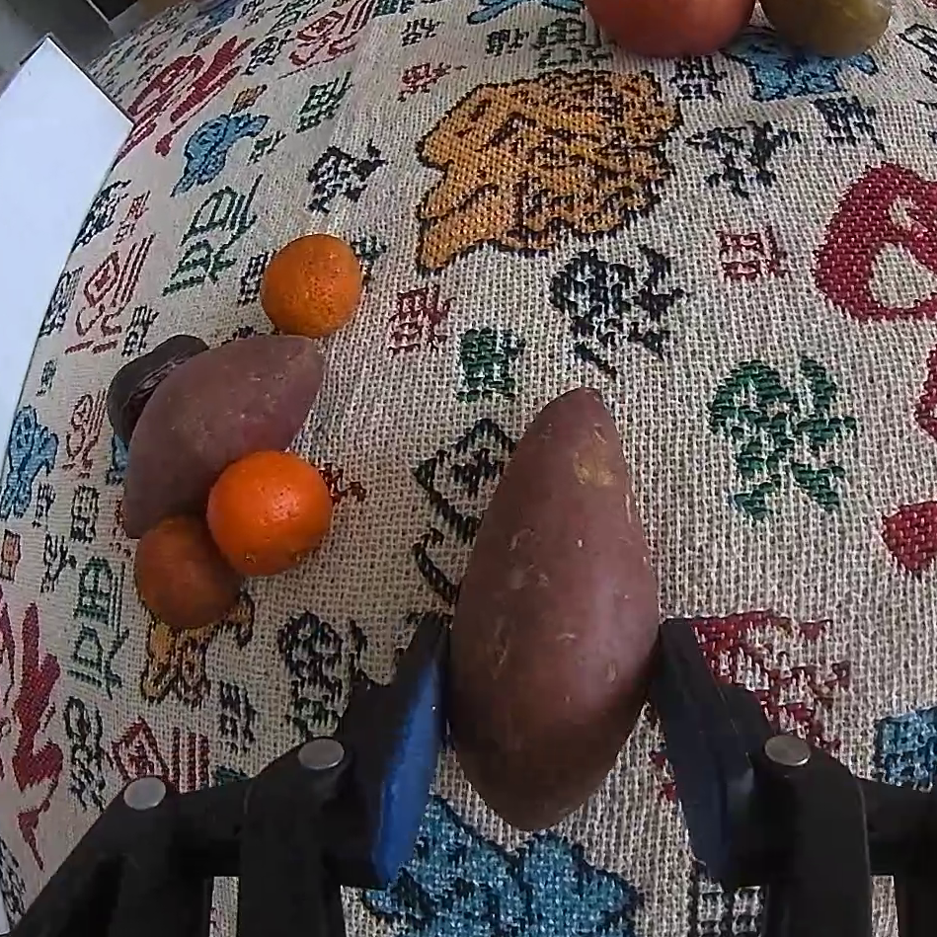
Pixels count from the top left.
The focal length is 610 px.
Operator: If the fruit located at (269, 508) were pushed sideways until it fit snugly against the reddish-brown sweet potato located at (559, 611), which way would it travel in the photo, right or left?
Robot: Right
Operator: If the reddish-brown sweet potato located at (559, 611) stays put and the fruit located at (269, 508) is nudged so they separate, which way is the fruit located at (269, 508) nudged, left or right, as the camera sees it?
Robot: Left
